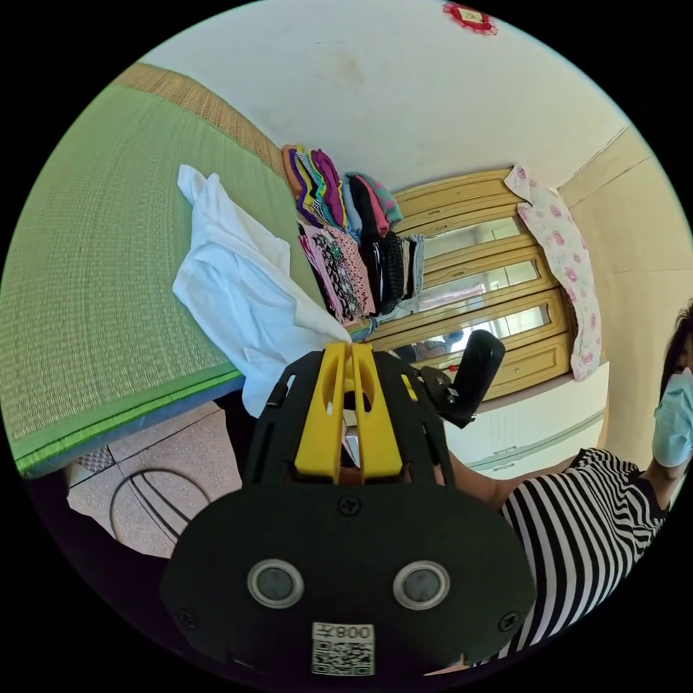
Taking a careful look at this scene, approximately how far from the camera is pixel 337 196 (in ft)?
2.525

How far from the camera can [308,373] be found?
0.322 ft

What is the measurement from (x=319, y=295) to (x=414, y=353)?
3.798ft

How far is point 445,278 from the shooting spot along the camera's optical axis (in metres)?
1.427

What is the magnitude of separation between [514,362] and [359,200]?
66.86 inches

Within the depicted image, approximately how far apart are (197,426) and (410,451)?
92.1 cm

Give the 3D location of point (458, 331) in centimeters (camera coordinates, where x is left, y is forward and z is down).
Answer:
(-85.5, 150.7, -17.1)

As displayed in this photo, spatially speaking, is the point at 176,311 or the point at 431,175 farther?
the point at 431,175

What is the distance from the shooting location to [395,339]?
162.3 centimetres

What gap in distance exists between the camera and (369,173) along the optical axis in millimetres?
1094

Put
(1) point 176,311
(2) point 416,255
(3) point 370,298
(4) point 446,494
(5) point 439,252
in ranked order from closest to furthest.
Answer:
(4) point 446,494 < (1) point 176,311 < (3) point 370,298 < (2) point 416,255 < (5) point 439,252

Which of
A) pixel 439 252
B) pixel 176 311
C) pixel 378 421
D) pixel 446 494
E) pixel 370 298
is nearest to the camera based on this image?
pixel 446 494

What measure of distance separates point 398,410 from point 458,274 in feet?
5.475

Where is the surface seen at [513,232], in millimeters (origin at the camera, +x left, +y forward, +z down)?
(-1356, 1200, -1009)

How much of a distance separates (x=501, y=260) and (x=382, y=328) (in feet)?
3.773

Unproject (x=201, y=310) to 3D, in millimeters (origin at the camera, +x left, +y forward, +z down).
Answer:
(234, 264, -66)

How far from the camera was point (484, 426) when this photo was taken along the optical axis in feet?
4.908

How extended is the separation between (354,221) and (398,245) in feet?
1.012

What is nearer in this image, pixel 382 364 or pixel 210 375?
pixel 382 364

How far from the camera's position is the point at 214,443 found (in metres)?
0.709

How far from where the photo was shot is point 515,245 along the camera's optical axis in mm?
1208

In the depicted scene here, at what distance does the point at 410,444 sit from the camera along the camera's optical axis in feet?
0.224

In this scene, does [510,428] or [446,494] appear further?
[510,428]
